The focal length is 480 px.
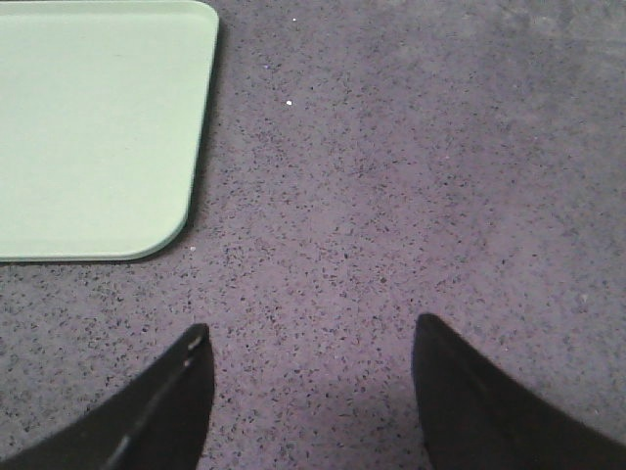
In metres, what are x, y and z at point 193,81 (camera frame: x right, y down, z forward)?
(-0.094, -0.114, 0.388)

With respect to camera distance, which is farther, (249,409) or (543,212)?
(543,212)

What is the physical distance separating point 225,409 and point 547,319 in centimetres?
18.0

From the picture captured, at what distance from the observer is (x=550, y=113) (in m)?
0.364

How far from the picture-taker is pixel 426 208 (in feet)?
1.032

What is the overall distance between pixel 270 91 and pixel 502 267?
21.8 cm

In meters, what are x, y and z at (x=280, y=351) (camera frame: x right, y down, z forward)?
(-0.016, 0.069, 0.261)

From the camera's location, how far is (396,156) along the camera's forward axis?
342mm

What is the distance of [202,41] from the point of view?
16.44 inches

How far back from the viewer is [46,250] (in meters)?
0.289

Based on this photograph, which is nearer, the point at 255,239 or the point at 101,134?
the point at 255,239

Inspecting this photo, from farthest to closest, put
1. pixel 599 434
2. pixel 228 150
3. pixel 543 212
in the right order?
pixel 228 150 → pixel 543 212 → pixel 599 434

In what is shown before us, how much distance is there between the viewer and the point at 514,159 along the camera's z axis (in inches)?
13.33

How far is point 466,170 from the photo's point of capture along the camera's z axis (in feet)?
1.093

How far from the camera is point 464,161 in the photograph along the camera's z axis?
1.109 feet

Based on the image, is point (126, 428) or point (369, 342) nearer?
point (126, 428)

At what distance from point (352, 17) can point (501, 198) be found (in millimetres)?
228

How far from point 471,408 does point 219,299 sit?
21.5 centimetres

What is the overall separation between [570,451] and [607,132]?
0.355 metres

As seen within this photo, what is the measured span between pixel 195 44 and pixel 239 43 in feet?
0.123

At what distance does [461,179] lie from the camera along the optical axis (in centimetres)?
32.9

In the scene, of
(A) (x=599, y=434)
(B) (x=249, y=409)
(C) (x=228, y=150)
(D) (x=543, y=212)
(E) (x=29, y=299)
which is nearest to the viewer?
(A) (x=599, y=434)

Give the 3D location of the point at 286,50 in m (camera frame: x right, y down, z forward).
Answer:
(-0.021, -0.148, 0.414)
